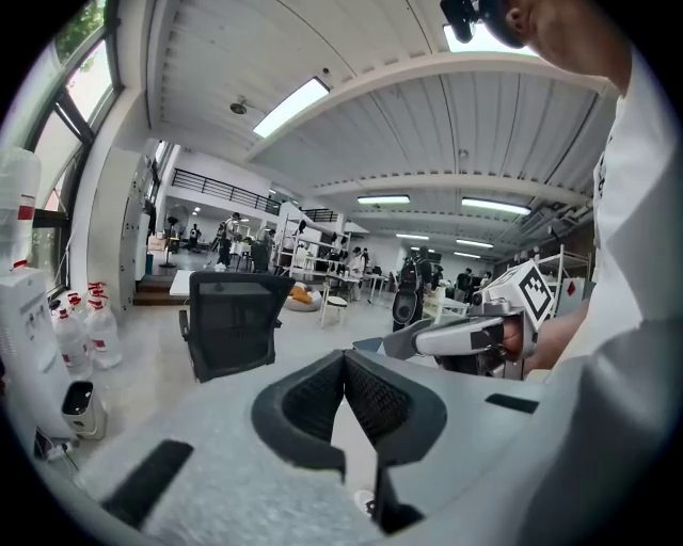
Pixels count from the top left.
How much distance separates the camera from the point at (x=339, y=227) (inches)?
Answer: about 191.6 inches
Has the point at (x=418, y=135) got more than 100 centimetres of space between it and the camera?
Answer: yes
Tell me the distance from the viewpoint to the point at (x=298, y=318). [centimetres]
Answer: about 268.1 centimetres
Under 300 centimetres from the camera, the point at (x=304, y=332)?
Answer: yes
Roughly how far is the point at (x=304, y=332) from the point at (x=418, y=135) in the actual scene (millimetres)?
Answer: about 3144 millimetres
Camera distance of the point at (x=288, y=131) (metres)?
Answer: about 1.727 metres
